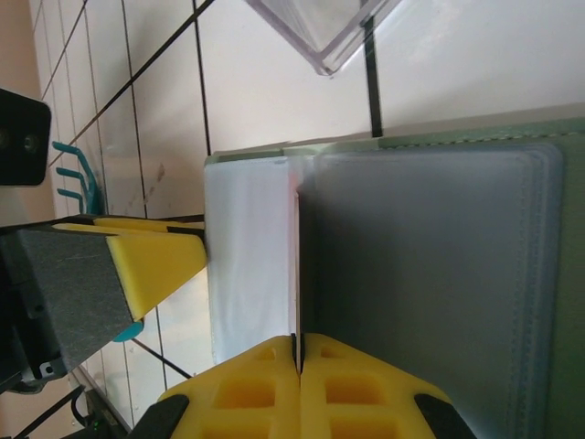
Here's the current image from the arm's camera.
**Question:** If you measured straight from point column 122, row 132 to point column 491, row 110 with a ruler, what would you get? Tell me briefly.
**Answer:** Approximately 0.270 m.

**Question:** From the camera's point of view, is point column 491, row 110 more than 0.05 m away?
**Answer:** Yes.

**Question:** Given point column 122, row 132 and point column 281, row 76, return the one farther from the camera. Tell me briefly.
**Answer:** Point column 122, row 132 is deeper.

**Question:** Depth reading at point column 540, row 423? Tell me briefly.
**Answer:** About 0.079 m from the camera.

